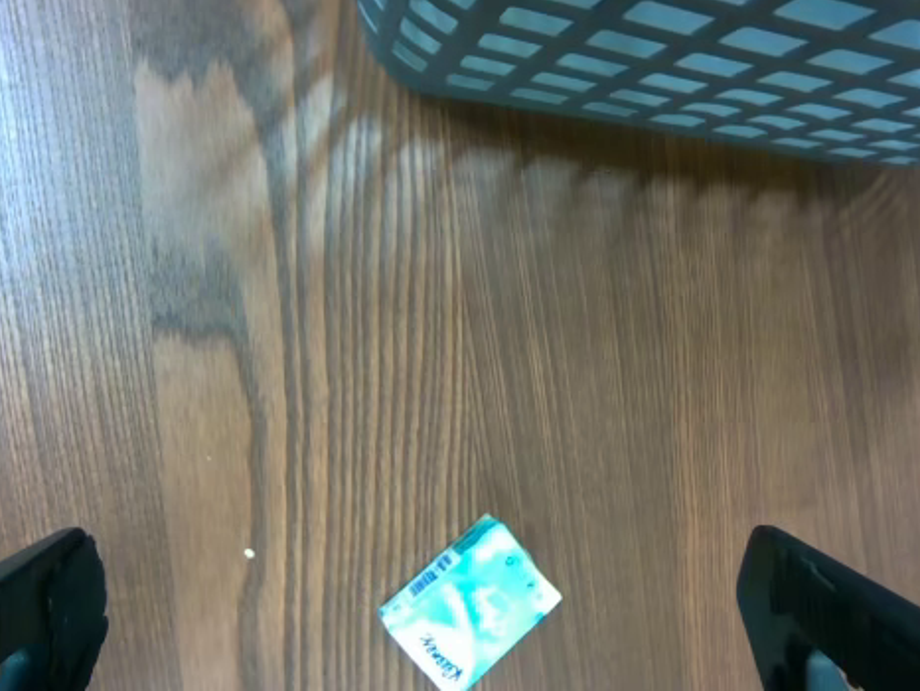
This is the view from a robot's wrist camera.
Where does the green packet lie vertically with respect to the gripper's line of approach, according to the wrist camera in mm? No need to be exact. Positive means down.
+176
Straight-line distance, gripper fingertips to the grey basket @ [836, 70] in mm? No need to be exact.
232
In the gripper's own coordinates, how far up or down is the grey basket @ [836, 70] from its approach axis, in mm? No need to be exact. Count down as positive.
-58
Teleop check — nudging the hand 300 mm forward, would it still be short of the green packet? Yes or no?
no
